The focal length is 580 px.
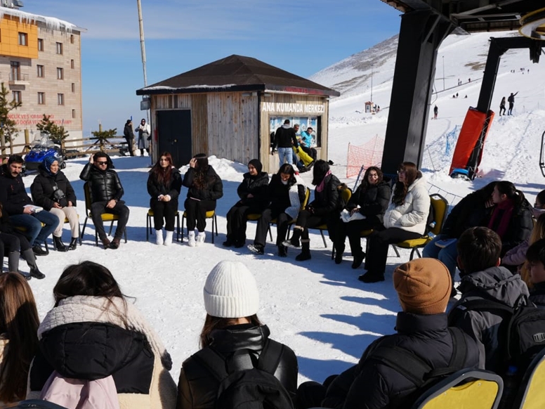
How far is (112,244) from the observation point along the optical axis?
830 cm

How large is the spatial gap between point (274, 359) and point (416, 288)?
68 cm

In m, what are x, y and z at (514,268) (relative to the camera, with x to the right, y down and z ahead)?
(2.23, 0.59, 5.49)

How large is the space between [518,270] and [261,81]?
476 inches

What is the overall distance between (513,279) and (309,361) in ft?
5.76

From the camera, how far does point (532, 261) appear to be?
11.7 feet

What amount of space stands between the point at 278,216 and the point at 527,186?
1106 centimetres

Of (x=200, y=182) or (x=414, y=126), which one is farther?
(x=414, y=126)

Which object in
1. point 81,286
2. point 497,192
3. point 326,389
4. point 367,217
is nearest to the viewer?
point 81,286

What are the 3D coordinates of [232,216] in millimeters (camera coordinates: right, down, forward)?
(-591, 173, 8519)

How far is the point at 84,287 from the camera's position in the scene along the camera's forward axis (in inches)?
95.6

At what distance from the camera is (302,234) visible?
8.09 metres

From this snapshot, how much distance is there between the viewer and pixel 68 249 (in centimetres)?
798

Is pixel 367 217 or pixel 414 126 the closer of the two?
pixel 367 217

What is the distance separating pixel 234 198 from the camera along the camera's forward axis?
42.5 ft

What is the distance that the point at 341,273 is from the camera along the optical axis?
24.3ft

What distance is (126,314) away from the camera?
2.40m

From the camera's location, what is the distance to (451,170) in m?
17.0

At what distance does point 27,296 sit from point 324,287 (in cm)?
456

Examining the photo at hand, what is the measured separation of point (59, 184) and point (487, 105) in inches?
482

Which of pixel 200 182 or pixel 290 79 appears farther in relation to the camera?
pixel 290 79

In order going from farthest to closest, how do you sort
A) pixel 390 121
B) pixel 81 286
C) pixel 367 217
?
1. pixel 390 121
2. pixel 367 217
3. pixel 81 286

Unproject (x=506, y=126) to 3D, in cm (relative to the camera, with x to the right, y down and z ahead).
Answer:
(1133, -377, 2911)
